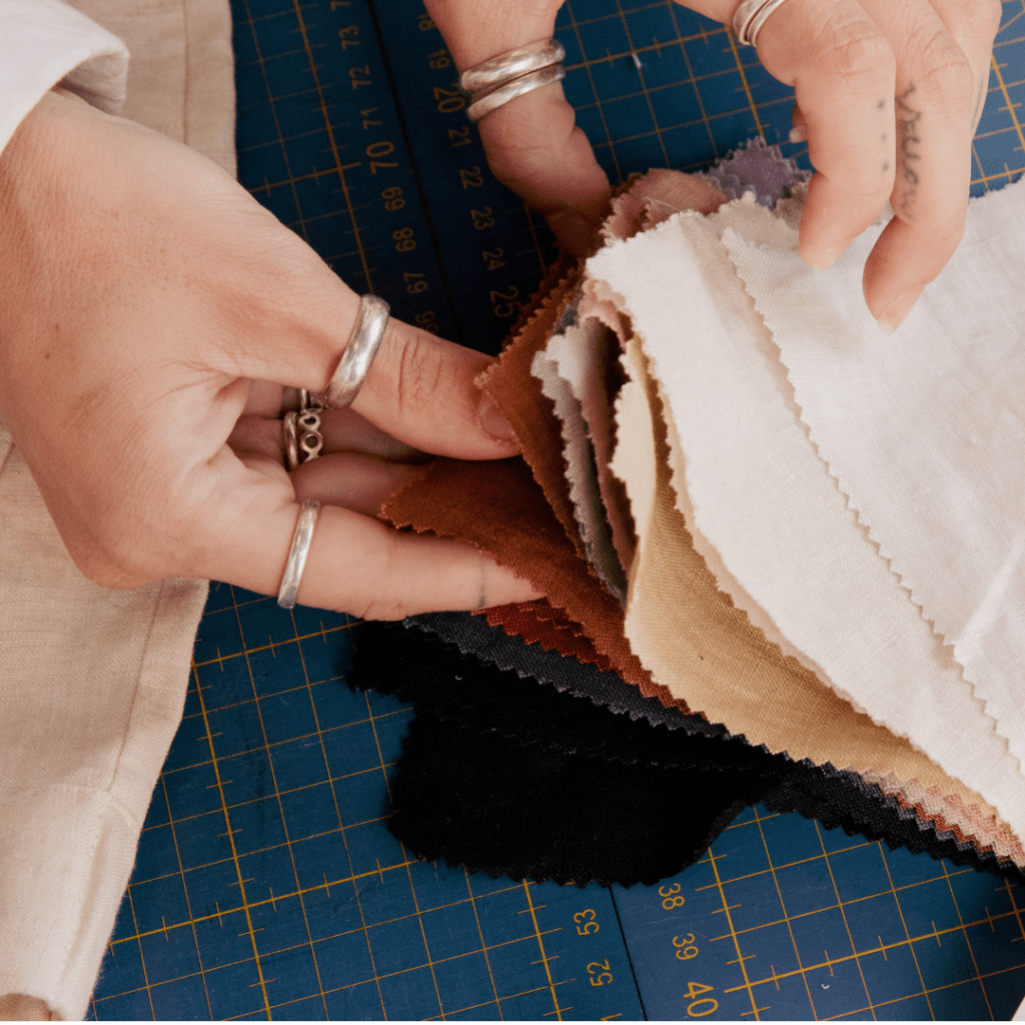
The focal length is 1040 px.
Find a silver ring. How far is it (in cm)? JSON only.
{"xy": [356, 353], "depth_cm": 18.2}
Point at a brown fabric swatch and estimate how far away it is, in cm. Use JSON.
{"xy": [520, 545], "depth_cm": 19.0}
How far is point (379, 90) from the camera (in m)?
0.247
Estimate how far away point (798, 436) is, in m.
0.183
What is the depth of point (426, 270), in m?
0.240
